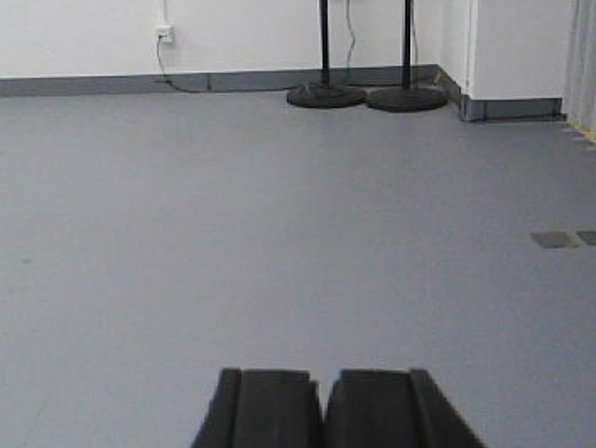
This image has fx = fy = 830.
i need the depth for the spot at (203, 60)
Give it in metres.
It's roughly 4.19 metres from the lens.
The spot at (107, 296) nearer to the lens than the spot at (590, 120)? (Y/N)
Y
What distance separates the spot at (520, 105) from the camera in metres?
I'd estimate 3.56 metres.
How far away does the spot at (240, 210) sit from the point where this was shot in metres?
Somewhere near 2.71 metres.
How far does the spot at (416, 147) lie from the point of view of this shot in metres?
About 3.27 metres from the camera.
